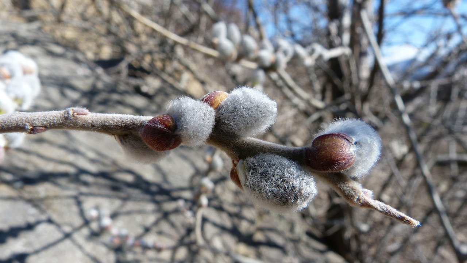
How much jaw opening does the sunlit fuzz near x=276, y=182 require? about 0.009 meters
Please, the length of the sunlit fuzz near x=276, y=182? about 0.014 meters
How far is the sunlit fuzz near x=276, y=182 away from the reddish brown bud scale near x=331, y=152? about 0.010 meters
Depth of the reddish brown bud scale near x=331, y=152 from the viewer? about 0.052 meters
